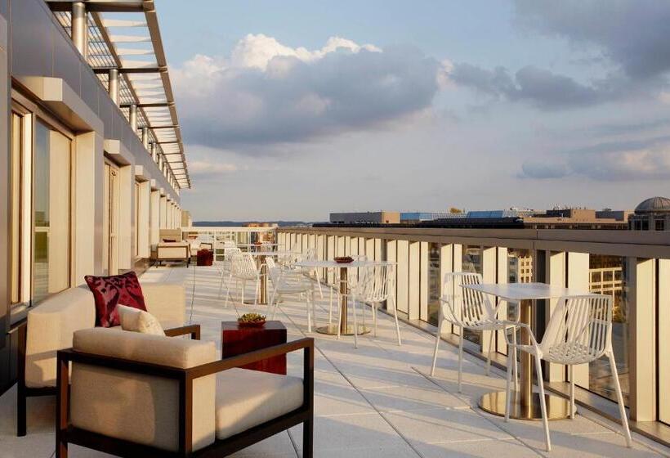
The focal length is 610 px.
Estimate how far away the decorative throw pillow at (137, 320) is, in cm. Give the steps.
Edges: (117, 306), (165, 335)
True size ≈ 23.5 cm
Size in pixels = √((165 − 117)² + (335 − 306)²) = 56 px
Depth = focal length × true size ÷ size in pixels = 610 × 23.5 ÷ 56 = 256.0 cm
